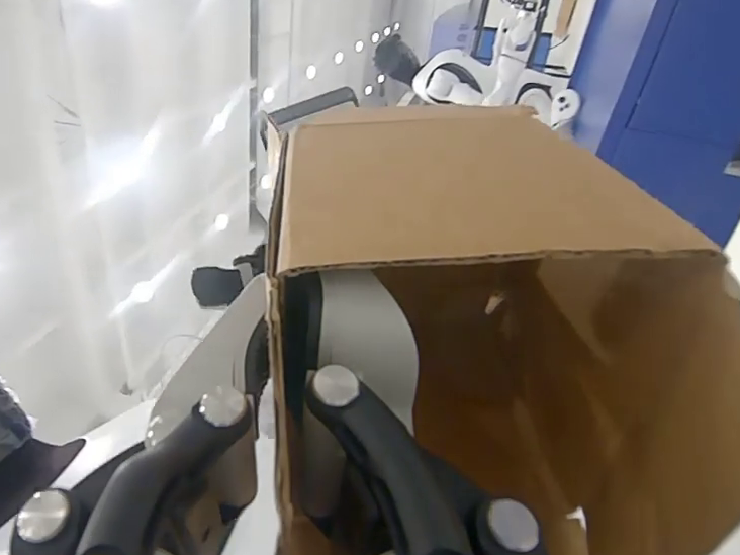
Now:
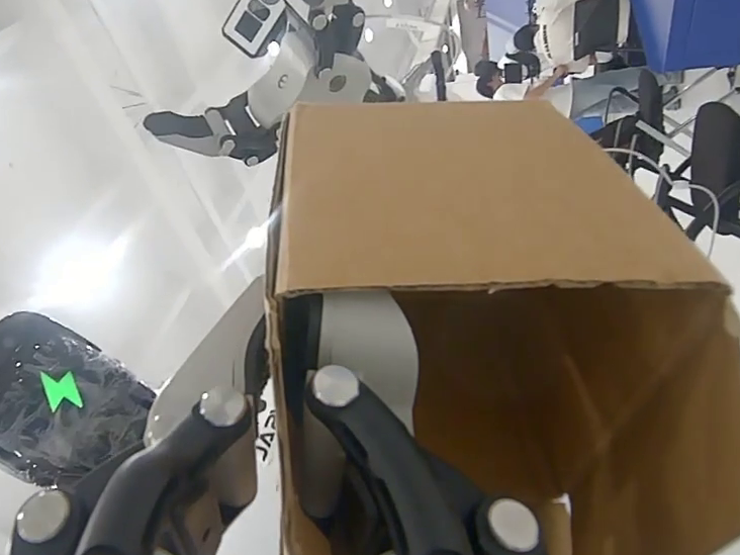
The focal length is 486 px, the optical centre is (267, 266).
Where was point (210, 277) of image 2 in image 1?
[83, 320]
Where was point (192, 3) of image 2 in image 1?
[159, 57]
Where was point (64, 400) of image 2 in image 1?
out of view
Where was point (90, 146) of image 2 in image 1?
[11, 147]
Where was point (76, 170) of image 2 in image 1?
out of view
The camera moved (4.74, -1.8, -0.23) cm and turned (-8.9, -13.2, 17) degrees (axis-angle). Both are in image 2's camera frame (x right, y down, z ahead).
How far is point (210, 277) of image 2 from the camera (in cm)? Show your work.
Same point in image 1: (83, 320)
Lens distortion: small
With the camera's turn undone = (83, 320) rotated by (8.9, 13.2, -17) degrees = (214, 276)
Disparity in x = 214 - 210 = 4 px, too small to triangulate
Depth by eye ≈ 452.4 cm
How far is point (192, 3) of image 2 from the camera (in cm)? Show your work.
Same point in image 1: (159, 57)
Lens distortion: small
With the camera's turn undone = (159, 57) rotated by (8.9, 13.2, -17) degrees = (198, -1)
Disparity in x = 198 - 192 = 6 px, too small to triangulate
Depth by eye ≈ 431.6 cm
